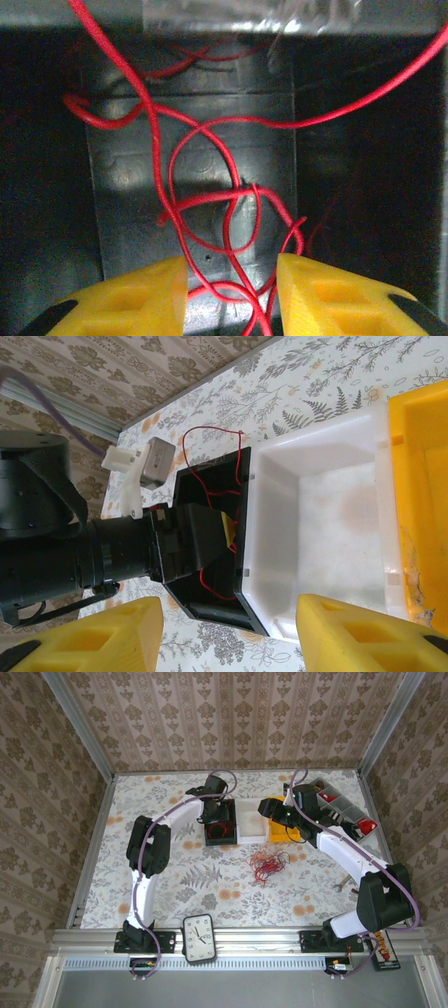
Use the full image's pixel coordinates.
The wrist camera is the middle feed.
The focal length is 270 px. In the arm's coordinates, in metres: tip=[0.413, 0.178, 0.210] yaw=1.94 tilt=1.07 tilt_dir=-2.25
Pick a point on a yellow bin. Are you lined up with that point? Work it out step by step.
Yellow bin: pixel (419, 489)
Where the gripper would land, going straight down: (388, 615)
Offset right in the picture ≈ 0.051 m
Offset up in the picture ≈ 0.078 m
Picture right, in the arm's axes = (cos(yaw), sin(yaw)) = (cos(1.94), sin(1.94)) = (-0.361, 0.933)
Picture up, in the arm's axes = (-sin(yaw), cos(yaw)) = (-0.933, -0.361)
Move = offset right × picture right + offset up × picture up = 0.051 × (-0.361, 0.933) + 0.078 × (-0.933, -0.361) = (-0.091, 0.019) m
Goal = tip + move = (0.413, 0.178) + (-0.091, 0.019) = (0.322, 0.197) m
Length of the move = √((-0.091)² + 0.019²) = 0.093 m
Lined up (within 0.02 m)? 0.093 ≥ 0.02, so no
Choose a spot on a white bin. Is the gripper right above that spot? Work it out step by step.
White bin: pixel (315, 497)
Where the gripper would land, going straight down: (388, 615)
Offset right in the picture ≈ -0.043 m
Offset up in the picture ≈ 0.119 m
Picture right, in the arm's axes = (cos(yaw), sin(yaw)) = (cos(1.94), sin(1.94)) = (-0.361, 0.933)
Picture up, in the arm's axes = (-sin(yaw), cos(yaw)) = (-0.933, -0.361)
Move = offset right × picture right + offset up × picture up = -0.043 × (-0.361, 0.933) + 0.119 × (-0.933, -0.361) = (-0.096, -0.083) m
Goal = tip + move = (0.413, 0.178) + (-0.096, -0.083) = (0.317, 0.095) m
Length of the move = √((-0.096)² + (-0.083)²) = 0.127 m
Lined up (within 0.02 m)? 0.127 ≥ 0.02, so no
